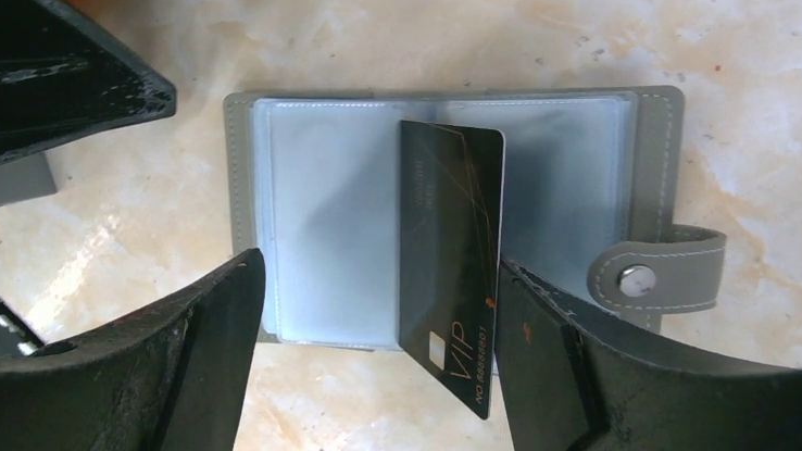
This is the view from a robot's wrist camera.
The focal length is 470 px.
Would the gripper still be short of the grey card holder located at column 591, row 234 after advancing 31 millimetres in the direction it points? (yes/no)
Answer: no
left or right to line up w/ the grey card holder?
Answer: right
